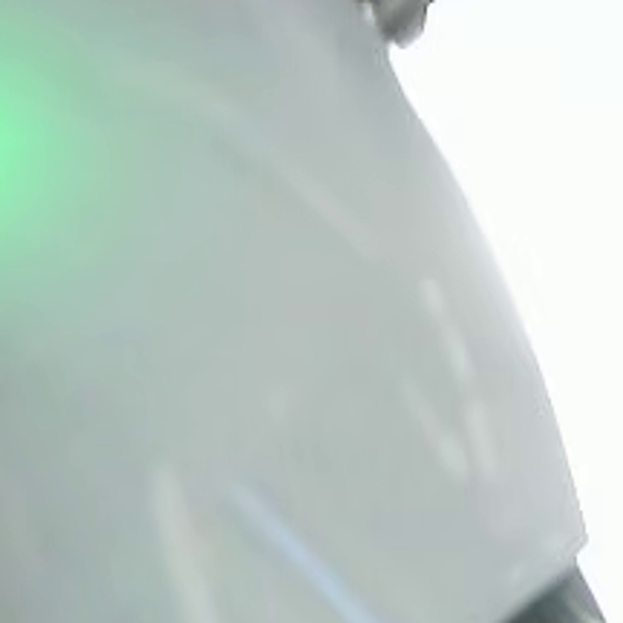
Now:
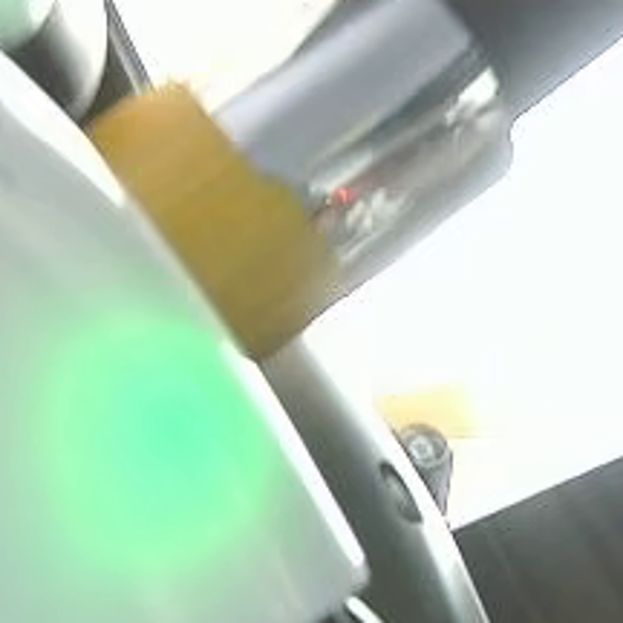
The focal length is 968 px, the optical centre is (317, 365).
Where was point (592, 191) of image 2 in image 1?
out of view
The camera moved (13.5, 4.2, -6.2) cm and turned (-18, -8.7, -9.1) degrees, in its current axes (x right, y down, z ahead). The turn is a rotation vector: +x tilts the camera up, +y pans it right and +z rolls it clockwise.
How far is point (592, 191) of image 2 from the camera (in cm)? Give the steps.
Match in image 1: out of view, so can't triangulate
Estimated depth ≈ 53.3 cm
